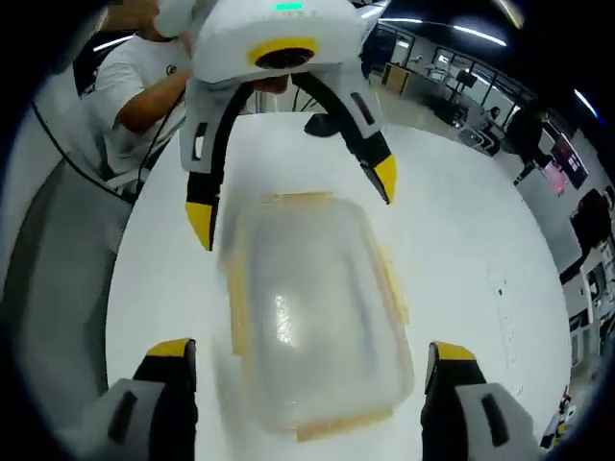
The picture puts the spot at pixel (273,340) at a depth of 17 cm.
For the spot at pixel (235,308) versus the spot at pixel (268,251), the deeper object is the spot at pixel (268,251).
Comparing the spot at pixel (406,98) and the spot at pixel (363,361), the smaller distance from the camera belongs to the spot at pixel (363,361).
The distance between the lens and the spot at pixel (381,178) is 14 cm.
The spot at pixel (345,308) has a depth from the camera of 20 cm.
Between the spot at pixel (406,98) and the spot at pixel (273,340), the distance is 417 cm.
